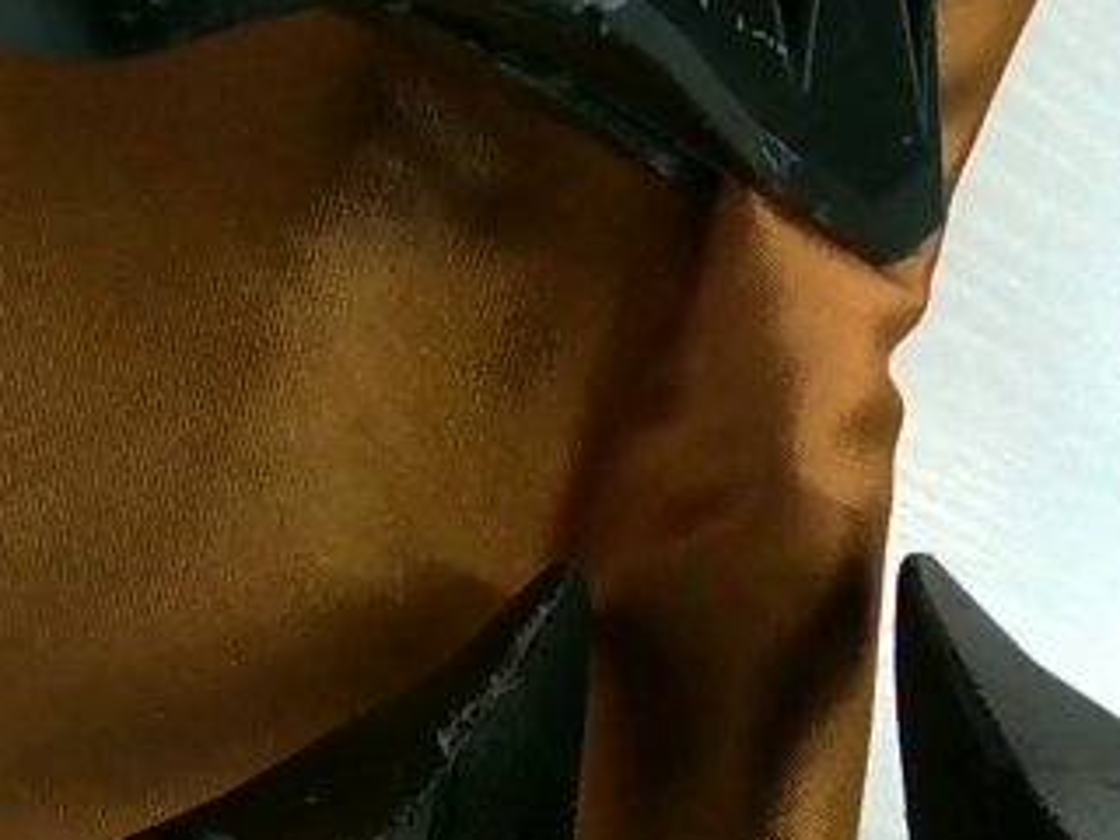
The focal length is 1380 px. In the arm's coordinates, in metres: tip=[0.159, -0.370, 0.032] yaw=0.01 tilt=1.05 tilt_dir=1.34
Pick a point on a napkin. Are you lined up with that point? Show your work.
Napkin: pixel (761, 729)
Going straight down, the gripper lands at: (718, 591)
Gap right in the picture ≈ 0.005 m
Gap up in the picture ≈ -0.015 m
Picture right, in the arm's axes = (cos(yaw), sin(yaw)) = (cos(0.01), sin(0.01)) = (1.000, 0.010)
Picture up, in the arm's axes = (-sin(yaw), cos(yaw)) = (-0.010, 1.000)
Move = gap right × picture right + gap up × picture up = 0.005 × (1.000, 0.010) + (-0.015) × (-0.010, 1.000) = (0.005, -0.015) m
Target = tip + move = (0.159, -0.370) + (0.005, -0.015) = (0.164, -0.385) m
Distance to move = √(0.005² + (-0.015)²) = 0.016 m
Lined up (within 0.02 m)? 0.016 < 0.02, so yes
